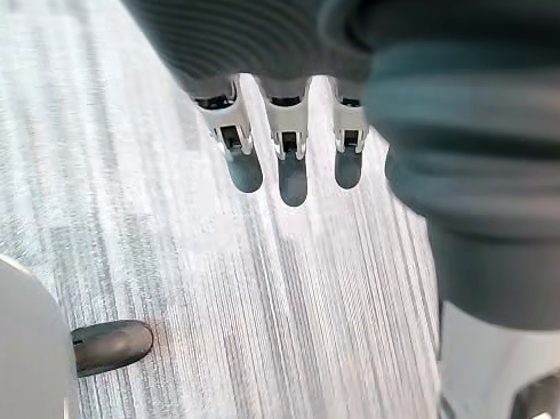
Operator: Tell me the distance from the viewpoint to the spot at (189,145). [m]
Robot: 0.604
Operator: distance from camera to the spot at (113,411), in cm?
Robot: 49.3
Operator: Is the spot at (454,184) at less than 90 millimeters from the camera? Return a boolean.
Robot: True
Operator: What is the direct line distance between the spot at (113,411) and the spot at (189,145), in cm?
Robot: 41.7
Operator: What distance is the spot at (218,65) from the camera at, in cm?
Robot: 8.9
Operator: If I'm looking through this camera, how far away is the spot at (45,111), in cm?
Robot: 54.6
